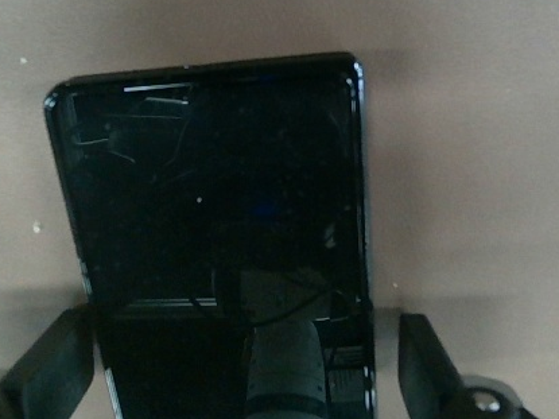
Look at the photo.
Tell me the gap between the fingertips and the phone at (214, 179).
66 mm.

